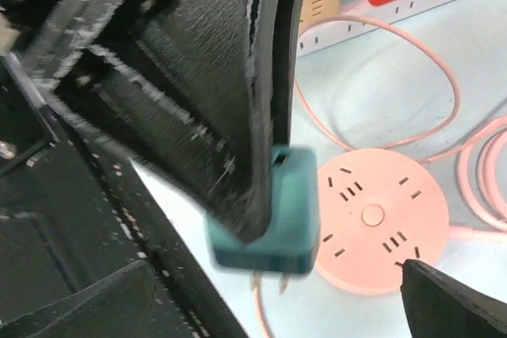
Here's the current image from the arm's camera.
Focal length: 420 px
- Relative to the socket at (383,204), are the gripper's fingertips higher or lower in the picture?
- lower
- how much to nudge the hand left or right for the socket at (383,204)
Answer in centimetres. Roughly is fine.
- right by 7 centimetres
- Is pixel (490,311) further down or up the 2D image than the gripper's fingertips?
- down
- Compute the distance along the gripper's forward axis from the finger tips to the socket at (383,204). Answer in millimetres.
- 110 millimetres
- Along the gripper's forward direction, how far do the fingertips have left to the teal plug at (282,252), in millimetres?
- 8 millimetres
